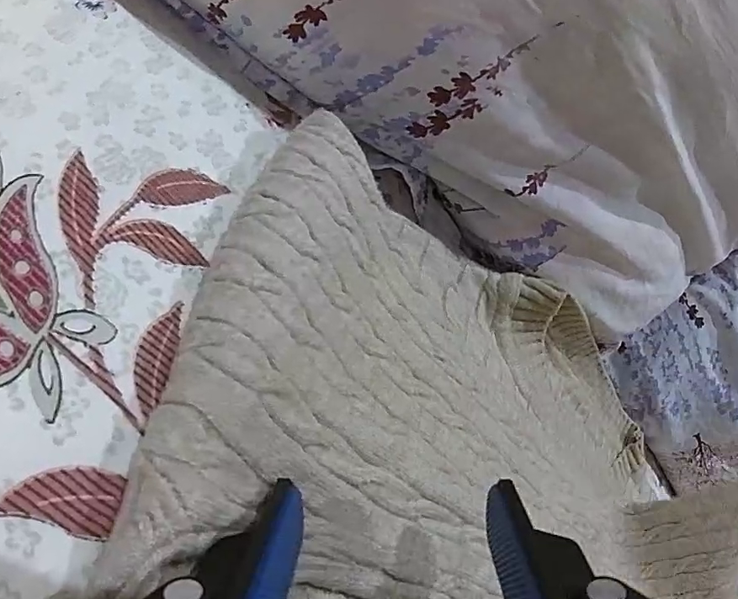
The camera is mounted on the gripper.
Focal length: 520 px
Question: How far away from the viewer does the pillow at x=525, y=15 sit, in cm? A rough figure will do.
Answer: about 16cm

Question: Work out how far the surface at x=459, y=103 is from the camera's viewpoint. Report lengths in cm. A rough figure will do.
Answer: about 19cm

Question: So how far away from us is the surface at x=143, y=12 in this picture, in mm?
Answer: about 171mm

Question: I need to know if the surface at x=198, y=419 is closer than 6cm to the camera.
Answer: no

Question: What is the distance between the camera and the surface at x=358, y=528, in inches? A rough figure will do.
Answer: about 5in

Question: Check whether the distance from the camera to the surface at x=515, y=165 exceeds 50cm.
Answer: no

